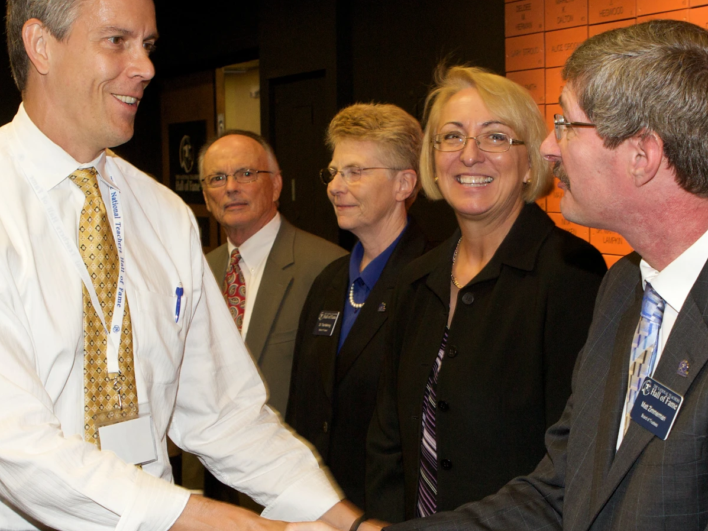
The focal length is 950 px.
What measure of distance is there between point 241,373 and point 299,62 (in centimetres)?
462

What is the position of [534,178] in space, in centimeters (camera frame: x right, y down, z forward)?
(52, -25, 273)

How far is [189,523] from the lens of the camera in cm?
185

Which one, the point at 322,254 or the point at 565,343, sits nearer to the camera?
the point at 565,343

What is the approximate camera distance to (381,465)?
106 inches

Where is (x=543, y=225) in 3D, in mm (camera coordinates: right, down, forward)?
(522, -110, 2577)

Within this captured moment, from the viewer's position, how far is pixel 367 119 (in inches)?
141

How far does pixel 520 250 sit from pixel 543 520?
817 mm

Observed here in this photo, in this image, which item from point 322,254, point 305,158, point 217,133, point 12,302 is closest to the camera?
point 12,302

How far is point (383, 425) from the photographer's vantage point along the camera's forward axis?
271cm

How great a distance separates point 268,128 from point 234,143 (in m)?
3.09

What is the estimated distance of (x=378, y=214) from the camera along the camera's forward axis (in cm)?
339

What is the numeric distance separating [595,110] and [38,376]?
113cm

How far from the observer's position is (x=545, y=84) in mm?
4399

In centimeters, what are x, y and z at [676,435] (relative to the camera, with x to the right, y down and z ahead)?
(50, 27, 143)

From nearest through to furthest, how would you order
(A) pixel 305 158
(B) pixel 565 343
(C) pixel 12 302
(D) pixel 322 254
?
(C) pixel 12 302, (B) pixel 565 343, (D) pixel 322 254, (A) pixel 305 158

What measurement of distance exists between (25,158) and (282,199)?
524 cm

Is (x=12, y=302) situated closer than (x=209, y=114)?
Yes

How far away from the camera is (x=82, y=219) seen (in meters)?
1.96

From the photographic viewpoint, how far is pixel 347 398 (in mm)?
3086

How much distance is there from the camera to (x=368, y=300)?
315 centimetres

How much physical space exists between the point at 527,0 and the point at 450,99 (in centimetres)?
193

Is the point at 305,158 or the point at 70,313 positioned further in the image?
the point at 305,158
